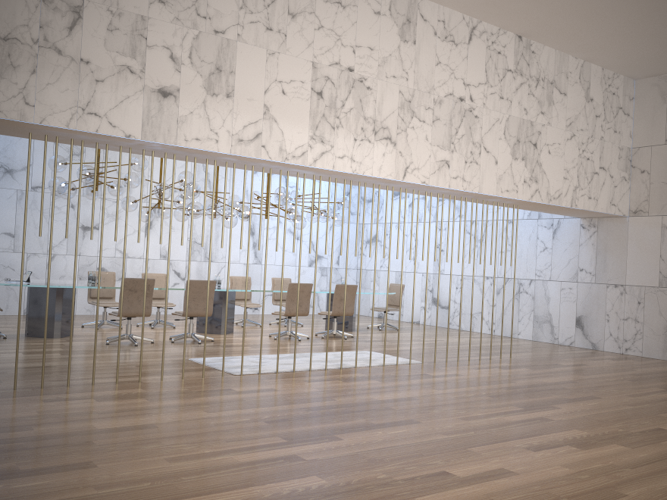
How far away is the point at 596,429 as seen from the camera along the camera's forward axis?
19.5ft

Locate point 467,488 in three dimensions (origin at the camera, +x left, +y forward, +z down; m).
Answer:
(-0.83, 4.15, 1.48)

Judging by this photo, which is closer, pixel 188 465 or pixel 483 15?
pixel 188 465

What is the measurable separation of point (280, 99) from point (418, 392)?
366 cm

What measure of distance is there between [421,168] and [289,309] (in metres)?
3.83

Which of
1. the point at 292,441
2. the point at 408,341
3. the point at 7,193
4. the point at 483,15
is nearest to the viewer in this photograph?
the point at 292,441

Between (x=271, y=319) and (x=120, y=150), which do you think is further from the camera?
(x=271, y=319)

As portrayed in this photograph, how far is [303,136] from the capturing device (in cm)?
797

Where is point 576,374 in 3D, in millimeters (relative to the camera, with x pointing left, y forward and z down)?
(-3364, 9198, 1727)

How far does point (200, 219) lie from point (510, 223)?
708 centimetres

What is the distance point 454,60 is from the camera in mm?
9423

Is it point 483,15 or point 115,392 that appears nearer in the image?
point 115,392

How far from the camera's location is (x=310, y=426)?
5538 millimetres

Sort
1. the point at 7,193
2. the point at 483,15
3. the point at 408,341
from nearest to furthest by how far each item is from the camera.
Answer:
the point at 483,15 → the point at 408,341 → the point at 7,193

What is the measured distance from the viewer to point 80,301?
14.3 meters

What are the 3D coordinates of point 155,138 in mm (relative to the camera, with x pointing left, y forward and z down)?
(1814, 6934, -1142)

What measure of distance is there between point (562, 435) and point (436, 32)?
5.83 metres

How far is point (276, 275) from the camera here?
17.1m

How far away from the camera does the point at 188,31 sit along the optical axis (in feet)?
23.4

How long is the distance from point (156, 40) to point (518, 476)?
17.6 feet

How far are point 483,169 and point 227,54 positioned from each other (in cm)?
424

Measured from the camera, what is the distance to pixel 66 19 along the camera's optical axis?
642 centimetres

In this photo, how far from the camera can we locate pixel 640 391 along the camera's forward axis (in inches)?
318
